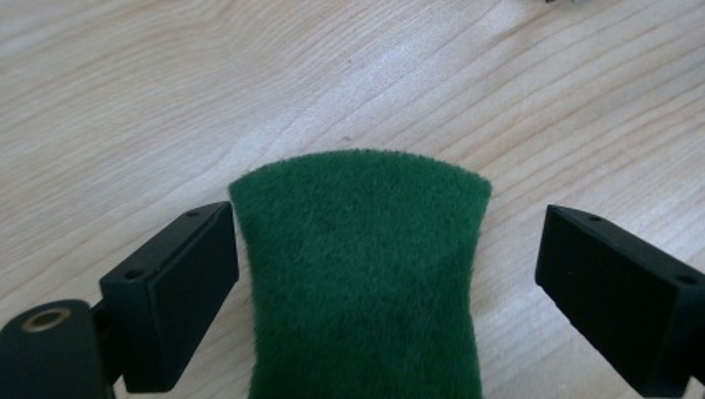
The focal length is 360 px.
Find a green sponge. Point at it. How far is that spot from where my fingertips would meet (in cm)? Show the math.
Where the fingertips would meet: pixel (383, 223), depth ≈ 11.4 cm
Green sponge: pixel (361, 220), depth ≈ 10.0 cm
Ahead = object depth - fingertip depth = 10.0 - 11.4 = -1.4 cm
Right of the fingertips ≈ -0.7 cm
Down from the fingertips ≈ -0.2 cm
Straight-line distance = √(ahead² + right² + down²) = √((-1.4)² + (-0.7)² + (-0.2)²) = 1.6 cm
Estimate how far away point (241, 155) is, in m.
0.134
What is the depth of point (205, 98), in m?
0.136
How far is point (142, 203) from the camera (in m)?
0.132
